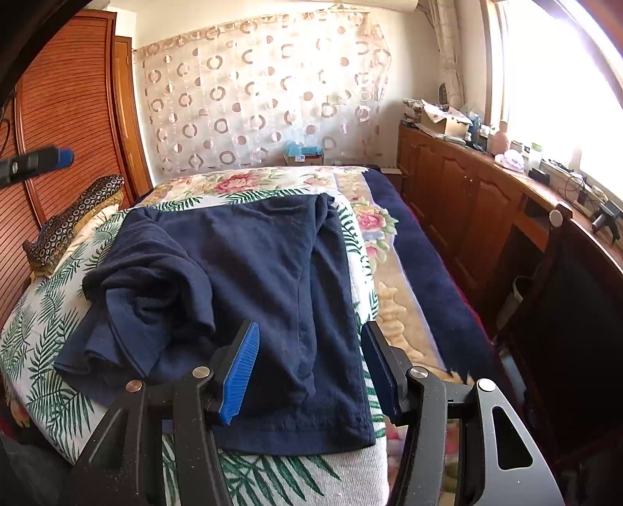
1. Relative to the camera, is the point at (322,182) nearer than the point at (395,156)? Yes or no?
Yes.
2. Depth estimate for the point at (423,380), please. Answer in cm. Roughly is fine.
7 cm.
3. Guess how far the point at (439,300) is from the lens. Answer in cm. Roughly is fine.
56 cm.
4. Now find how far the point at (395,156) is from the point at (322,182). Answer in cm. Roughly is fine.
115 cm.
